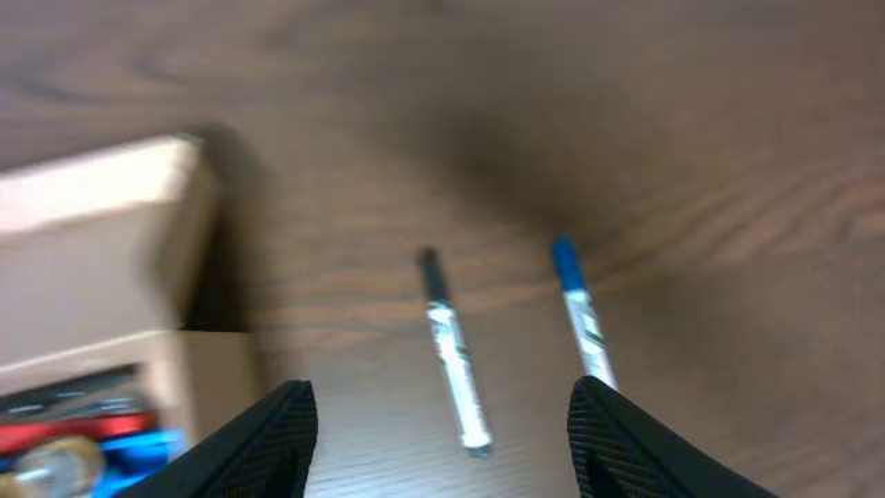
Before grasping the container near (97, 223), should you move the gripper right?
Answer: No
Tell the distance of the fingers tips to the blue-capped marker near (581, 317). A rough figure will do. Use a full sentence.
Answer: The blue-capped marker near (581, 317) is located 25 centimetres from the end effector's fingertips.
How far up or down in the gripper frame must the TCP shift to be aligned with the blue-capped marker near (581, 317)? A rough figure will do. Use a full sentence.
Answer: The gripper's vertical error to the blue-capped marker near (581, 317), expressed in its own frame, is 11 centimetres down.
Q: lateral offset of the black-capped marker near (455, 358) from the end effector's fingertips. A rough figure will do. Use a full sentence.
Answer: To line the gripper up with the black-capped marker near (455, 358), it needs to move 1 centimetre to the right.
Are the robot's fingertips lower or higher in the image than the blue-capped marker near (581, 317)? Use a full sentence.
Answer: In the image, the robot's fingertips appear lower than the blue-capped marker near (581, 317).
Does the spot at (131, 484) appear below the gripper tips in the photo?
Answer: Yes.
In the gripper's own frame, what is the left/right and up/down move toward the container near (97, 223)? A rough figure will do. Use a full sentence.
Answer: In the end effector's frame, pointing the fingers straight at the container near (97, 223) calls for a shift of 24 centimetres left and 4 centimetres down.
